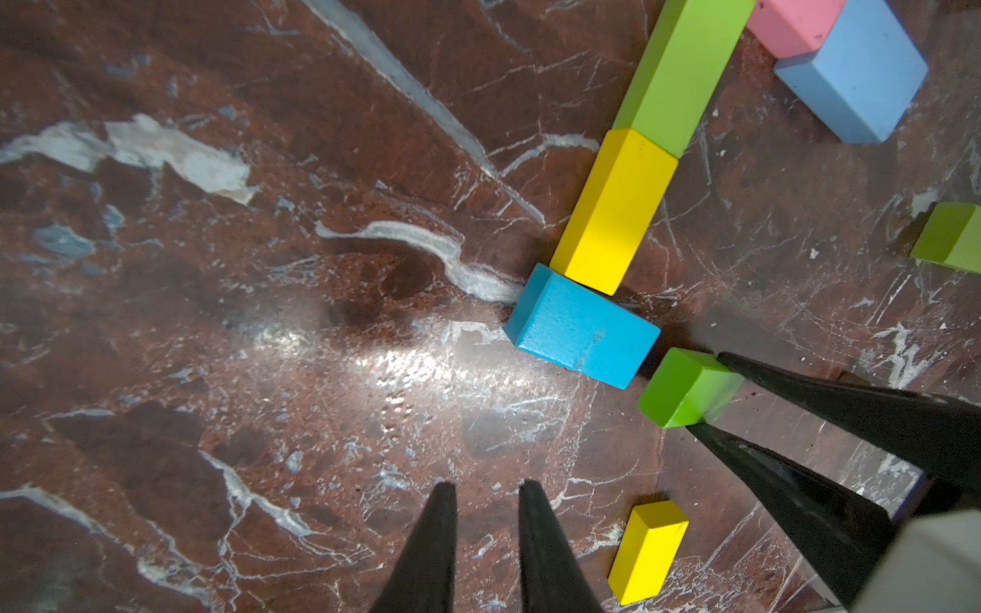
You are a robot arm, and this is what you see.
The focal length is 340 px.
### what is distance between the yellow block at pixel <635, 167> and the pale blue block at pixel <567, 324>
(1) 5.6 cm
(2) 2.6 cm
1

### Give me the depth of the yellow block at pixel <635, 167>.
(1) 23.4 cm
(2) 11.8 cm
(3) 5.9 cm
2

### What's the range from the camera to the green block at pixel <696, 32>?
(1) 21.6 cm
(2) 15.3 cm
(3) 10.8 cm
3

